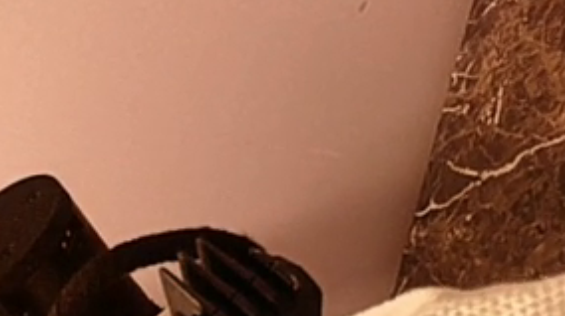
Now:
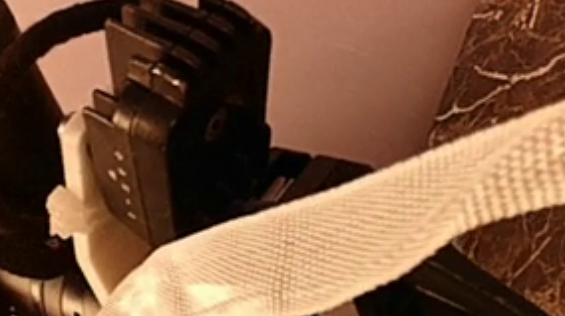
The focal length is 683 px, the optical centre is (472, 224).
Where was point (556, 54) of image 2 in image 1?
[520, 150]
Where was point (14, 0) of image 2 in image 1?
[2, 132]
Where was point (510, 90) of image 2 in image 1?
[481, 186]
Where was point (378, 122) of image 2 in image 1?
[361, 221]
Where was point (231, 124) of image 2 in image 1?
moved
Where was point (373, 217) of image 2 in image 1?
moved
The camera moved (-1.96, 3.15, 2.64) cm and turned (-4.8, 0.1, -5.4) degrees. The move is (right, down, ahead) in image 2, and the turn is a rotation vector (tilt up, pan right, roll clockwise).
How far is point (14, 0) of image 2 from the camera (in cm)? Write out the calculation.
In image 1: (2, 132)
Lens distortion: too large to triangulate
Estimated depth ≈ 53.2 cm
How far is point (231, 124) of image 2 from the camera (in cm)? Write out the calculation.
In image 1: it moved, so can't triangulate
Estimated depth ≈ 13.2 cm
